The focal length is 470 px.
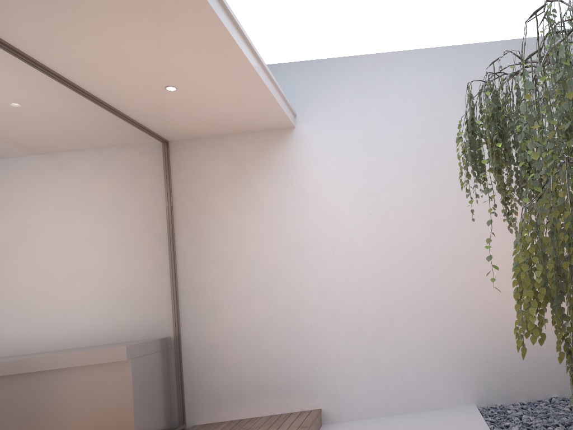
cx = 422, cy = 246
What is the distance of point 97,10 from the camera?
7.53 feet

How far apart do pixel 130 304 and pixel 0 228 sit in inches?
44.6

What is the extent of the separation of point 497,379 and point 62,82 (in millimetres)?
3788

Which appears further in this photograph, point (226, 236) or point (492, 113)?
point (226, 236)

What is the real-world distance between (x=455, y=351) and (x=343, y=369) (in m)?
0.96

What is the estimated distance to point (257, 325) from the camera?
13.2 feet

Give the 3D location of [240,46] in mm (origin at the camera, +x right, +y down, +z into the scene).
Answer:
(-1082, -1189, 2798)

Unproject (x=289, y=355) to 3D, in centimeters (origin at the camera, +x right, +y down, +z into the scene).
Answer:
(-109, 93, 402)

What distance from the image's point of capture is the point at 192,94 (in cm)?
330

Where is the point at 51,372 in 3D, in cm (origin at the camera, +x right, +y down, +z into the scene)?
(-198, 68, 255)

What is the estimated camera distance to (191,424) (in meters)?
3.95

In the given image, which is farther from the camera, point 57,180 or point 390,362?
point 390,362

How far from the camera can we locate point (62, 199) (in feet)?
9.09

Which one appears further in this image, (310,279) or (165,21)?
(310,279)

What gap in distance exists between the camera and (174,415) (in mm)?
3796

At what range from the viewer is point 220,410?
13.0 feet

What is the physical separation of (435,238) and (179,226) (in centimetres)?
223

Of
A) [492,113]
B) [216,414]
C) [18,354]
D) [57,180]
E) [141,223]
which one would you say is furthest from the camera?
[216,414]

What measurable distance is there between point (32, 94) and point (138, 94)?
2.18 feet

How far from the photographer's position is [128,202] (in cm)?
344

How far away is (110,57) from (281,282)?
80.3 inches

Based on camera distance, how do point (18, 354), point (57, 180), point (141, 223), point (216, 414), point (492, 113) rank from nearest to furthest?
point (492, 113) → point (18, 354) → point (57, 180) → point (141, 223) → point (216, 414)

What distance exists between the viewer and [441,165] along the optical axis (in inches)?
165
